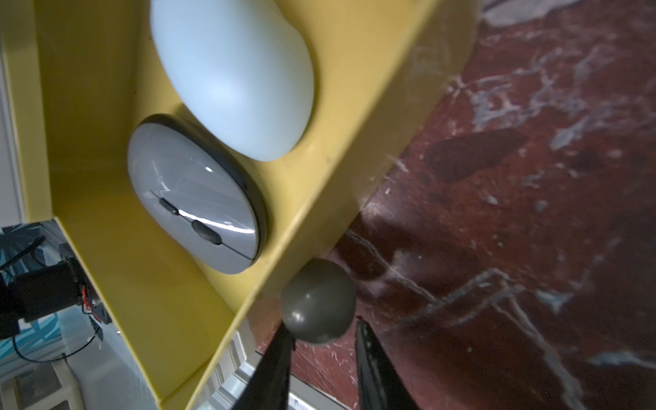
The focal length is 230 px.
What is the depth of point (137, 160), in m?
0.129
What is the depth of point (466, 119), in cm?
7.9
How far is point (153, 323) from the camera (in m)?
0.133
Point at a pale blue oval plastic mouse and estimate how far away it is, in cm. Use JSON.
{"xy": [233, 53], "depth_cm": 7.4}
